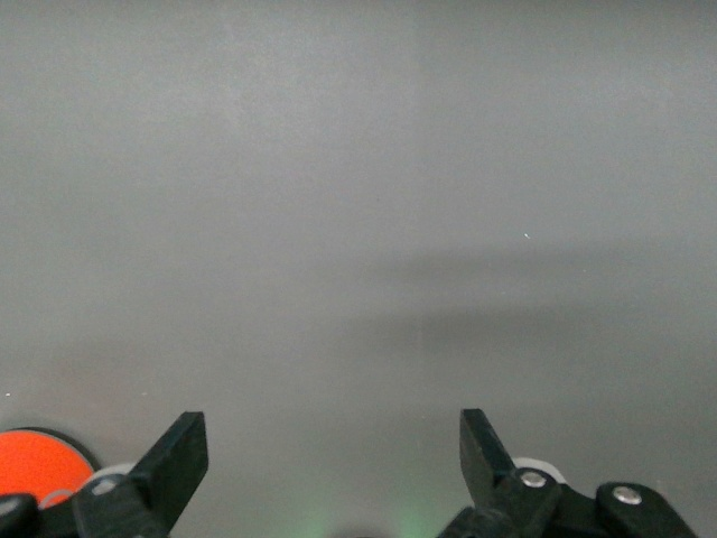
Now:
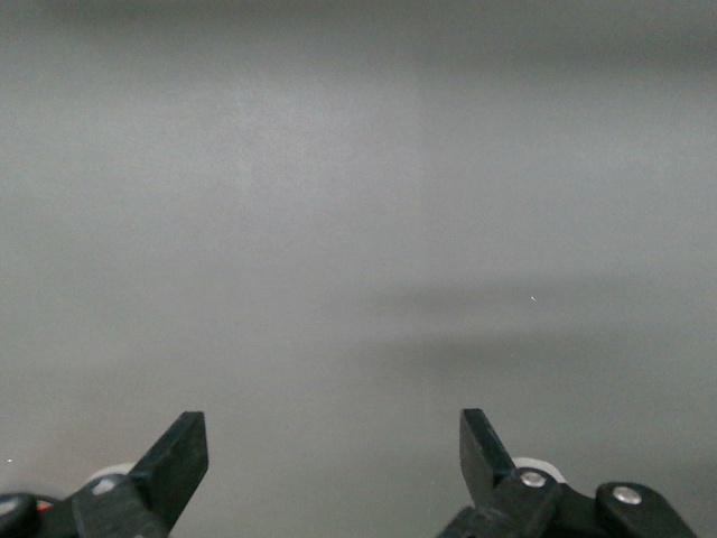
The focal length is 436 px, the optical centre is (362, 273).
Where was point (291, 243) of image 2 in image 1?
[283, 177]
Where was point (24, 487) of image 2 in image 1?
[23, 420]
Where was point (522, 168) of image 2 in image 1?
[521, 99]
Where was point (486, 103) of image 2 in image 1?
[486, 28]
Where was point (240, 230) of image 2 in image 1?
[230, 162]
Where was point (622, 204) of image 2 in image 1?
[621, 139]
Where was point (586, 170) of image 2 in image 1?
[586, 103]
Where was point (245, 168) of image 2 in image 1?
[234, 97]
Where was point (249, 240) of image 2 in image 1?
[239, 173]
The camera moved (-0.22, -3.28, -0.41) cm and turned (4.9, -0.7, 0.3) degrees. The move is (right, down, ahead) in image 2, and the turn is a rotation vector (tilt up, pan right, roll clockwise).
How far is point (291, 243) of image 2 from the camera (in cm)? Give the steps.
Match in image 1: (283, 177)
Lens distortion: small
Without the rotation = (283, 177) rotated by (-4.9, 0.7, -0.3) degrees = (289, 216)
Shift in y = 216 - 243 = -27 px
Pixels from centre = 216 - 273 = -57 px
Depth = (focal length * move down - pixels from centre * move ahead) / shift = (436 * (-3.28) - (-57) * (-0.41)) / (-27) = (-1430.08 - 23.37) / (-27) = -1453.45 / (-27) = 53.8 cm
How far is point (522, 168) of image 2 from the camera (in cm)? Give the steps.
Match in image 1: (521, 99)
Lens distortion: small
Without the rotation = (521, 99) rotated by (-4.9, 0.7, -0.3) degrees = (521, 139)
Shift in y = 139 - 168 = -29 px
Pixels from centre = 139 - 273 = -134 px
Depth = (focal length * move down - pixels from centre * move ahead) / shift = (436 * (-3.28) - (-134) * (-0.41)) / (-29) = (-1430.08 - 54.94) / (-29) = -1485.02 / (-29) = 51.2 cm
